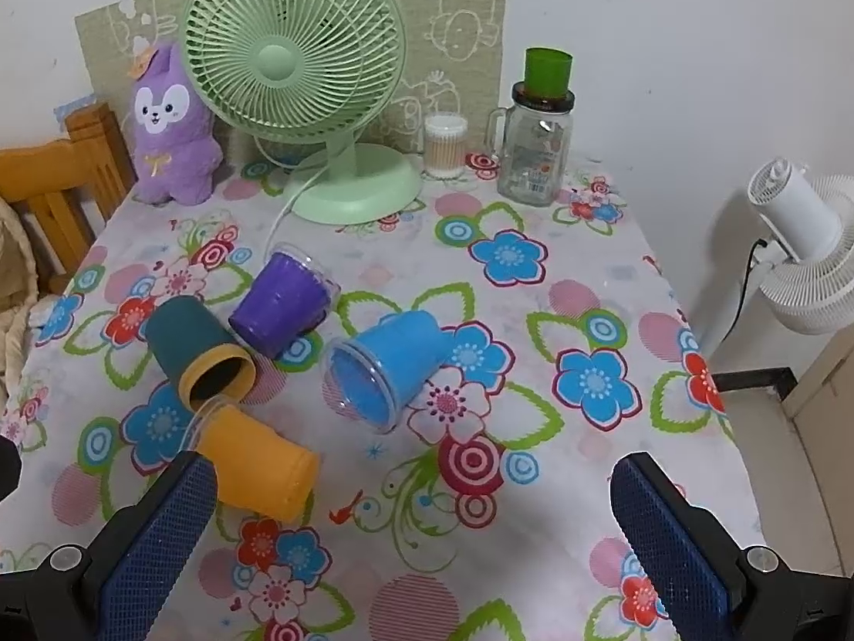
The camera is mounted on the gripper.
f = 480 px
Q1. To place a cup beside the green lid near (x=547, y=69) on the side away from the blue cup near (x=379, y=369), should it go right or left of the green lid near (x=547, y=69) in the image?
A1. right

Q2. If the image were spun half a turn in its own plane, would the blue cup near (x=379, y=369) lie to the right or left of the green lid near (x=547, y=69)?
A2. right

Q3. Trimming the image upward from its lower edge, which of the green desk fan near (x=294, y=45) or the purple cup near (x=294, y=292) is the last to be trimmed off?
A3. the green desk fan

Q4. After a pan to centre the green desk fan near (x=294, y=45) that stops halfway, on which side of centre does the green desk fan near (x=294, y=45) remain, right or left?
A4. left

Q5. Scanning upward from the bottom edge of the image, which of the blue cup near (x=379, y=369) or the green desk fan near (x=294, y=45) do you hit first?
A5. the blue cup

